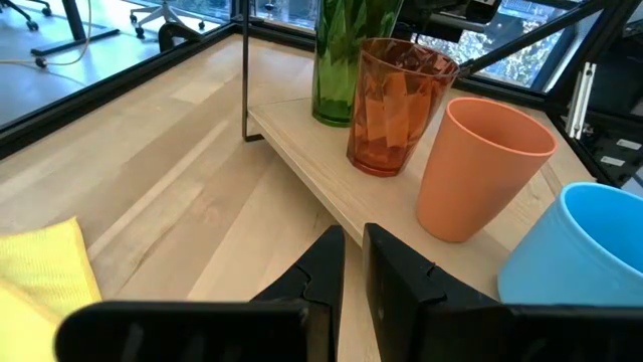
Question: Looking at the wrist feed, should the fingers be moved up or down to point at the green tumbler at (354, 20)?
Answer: up

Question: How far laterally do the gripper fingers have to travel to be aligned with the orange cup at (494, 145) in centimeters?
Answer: 9.8 right

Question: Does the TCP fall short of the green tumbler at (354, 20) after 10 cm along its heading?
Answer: yes

